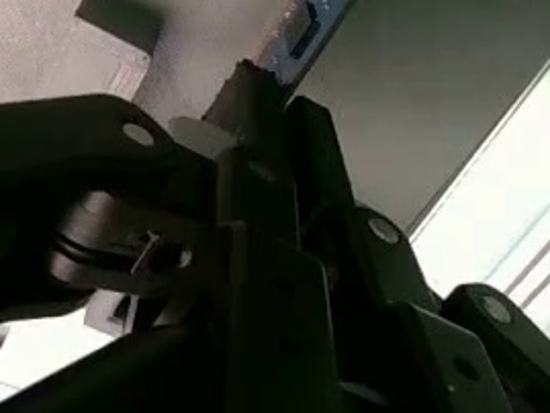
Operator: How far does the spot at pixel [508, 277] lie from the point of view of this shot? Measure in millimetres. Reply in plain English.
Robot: In camera coordinates, the spot at pixel [508, 277] has a depth of 210 mm.
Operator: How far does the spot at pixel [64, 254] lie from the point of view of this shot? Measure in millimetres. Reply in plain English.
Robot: In camera coordinates, the spot at pixel [64, 254] has a depth of 105 mm.
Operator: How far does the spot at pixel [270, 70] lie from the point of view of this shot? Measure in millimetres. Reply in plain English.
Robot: In camera coordinates, the spot at pixel [270, 70] has a depth of 157 mm.
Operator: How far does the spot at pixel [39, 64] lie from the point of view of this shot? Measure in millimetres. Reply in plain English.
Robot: In camera coordinates, the spot at pixel [39, 64] has a depth of 168 mm.
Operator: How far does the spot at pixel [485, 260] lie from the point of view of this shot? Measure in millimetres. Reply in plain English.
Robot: In camera coordinates, the spot at pixel [485, 260] has a depth of 207 mm.
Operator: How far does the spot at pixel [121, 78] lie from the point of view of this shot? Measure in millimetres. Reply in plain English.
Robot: In camera coordinates, the spot at pixel [121, 78] has a depth of 159 mm.
